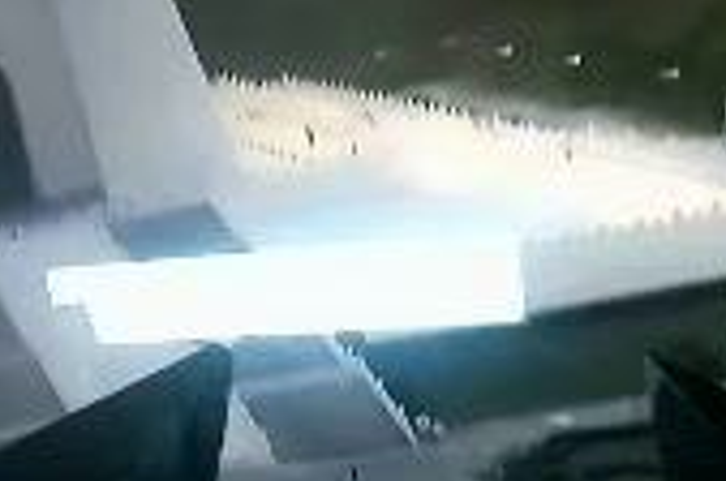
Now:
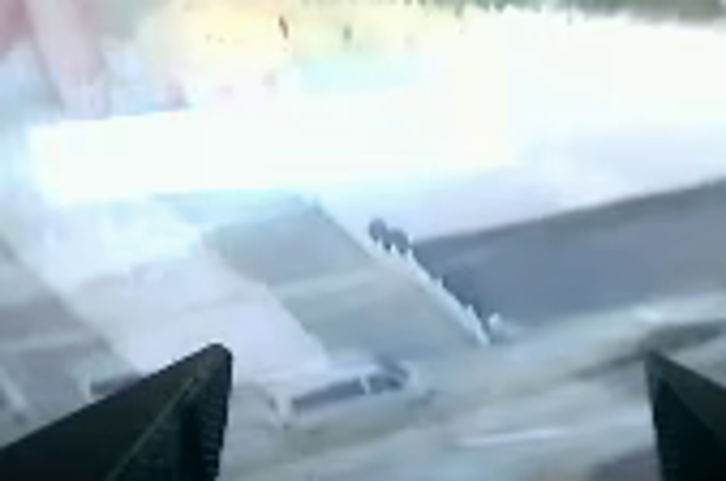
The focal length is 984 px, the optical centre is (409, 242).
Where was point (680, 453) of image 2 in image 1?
on the gripper
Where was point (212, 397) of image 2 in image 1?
on the gripper
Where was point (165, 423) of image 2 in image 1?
on the gripper
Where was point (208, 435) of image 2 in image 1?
on the gripper
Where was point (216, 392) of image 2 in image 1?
on the gripper
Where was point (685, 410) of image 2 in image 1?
on the gripper
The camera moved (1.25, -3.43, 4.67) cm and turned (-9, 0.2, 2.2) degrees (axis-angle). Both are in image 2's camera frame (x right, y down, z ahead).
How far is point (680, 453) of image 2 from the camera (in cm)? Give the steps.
Match in image 1: it moves with the camera, so can't triangulate
Depth by eye: about 14.9 cm
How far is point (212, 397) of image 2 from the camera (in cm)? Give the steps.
Match in image 1: it moves with the camera, so can't triangulate
Depth by eye: about 15.6 cm
